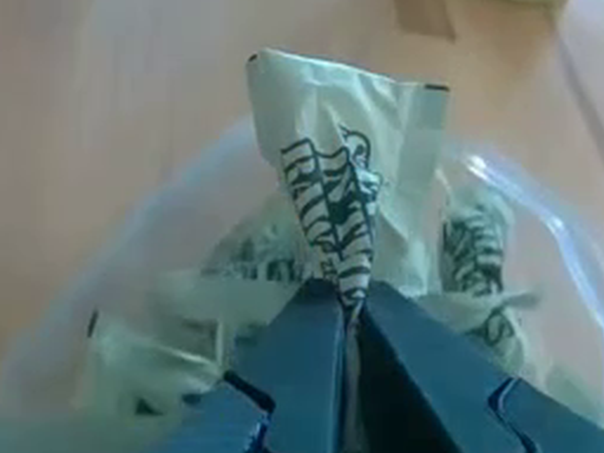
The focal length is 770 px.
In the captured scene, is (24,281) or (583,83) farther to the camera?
(583,83)

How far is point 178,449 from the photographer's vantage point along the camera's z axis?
0.062m

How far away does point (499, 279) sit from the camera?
15.0cm

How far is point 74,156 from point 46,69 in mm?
32

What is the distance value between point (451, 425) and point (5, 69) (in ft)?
0.601

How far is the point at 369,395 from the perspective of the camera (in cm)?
9.5

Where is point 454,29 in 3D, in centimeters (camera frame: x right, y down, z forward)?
(5.7, -7.4, 28.5)

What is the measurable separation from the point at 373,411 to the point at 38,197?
12.6cm

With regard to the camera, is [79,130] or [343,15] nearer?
[79,130]

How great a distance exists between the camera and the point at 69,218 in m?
0.190

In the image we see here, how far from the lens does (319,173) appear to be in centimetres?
11.2

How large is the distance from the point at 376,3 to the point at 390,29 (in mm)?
14

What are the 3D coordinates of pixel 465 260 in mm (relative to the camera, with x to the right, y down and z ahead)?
(32, 6, 151)

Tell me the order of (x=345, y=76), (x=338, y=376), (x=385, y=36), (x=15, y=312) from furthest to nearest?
(x=385, y=36) → (x=15, y=312) → (x=345, y=76) → (x=338, y=376)

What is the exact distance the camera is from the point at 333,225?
4.30 inches

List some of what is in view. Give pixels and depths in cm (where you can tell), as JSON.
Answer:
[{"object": "tub", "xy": [581, 326]}, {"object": "sachet", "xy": [343, 255], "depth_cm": 10.7}]

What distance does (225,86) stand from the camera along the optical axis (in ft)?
0.764

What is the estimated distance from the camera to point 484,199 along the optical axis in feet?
0.526
